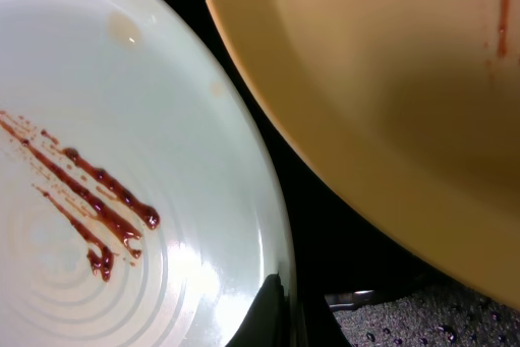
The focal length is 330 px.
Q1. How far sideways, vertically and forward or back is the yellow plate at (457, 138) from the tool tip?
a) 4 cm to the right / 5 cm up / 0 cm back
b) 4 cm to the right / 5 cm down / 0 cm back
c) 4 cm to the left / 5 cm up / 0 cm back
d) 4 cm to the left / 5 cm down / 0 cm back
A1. a)

